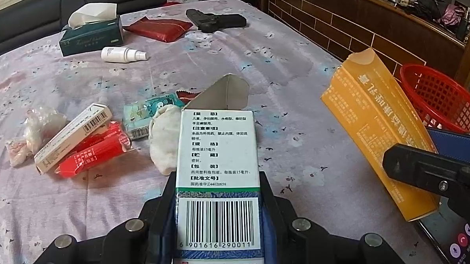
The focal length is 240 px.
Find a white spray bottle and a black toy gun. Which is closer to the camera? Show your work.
White spray bottle: pixel (121, 55), depth: about 41.0 cm
Black toy gun: pixel (216, 21), depth: about 52.0 cm
Depths: 41.0 < 52.0
Answer: white spray bottle
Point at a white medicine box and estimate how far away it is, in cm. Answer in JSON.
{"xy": [218, 169], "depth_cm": 9.8}
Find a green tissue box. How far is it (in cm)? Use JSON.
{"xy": [92, 37], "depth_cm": 45.0}
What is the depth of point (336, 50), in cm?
83.8
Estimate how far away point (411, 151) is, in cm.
9.0
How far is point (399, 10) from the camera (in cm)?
51.6
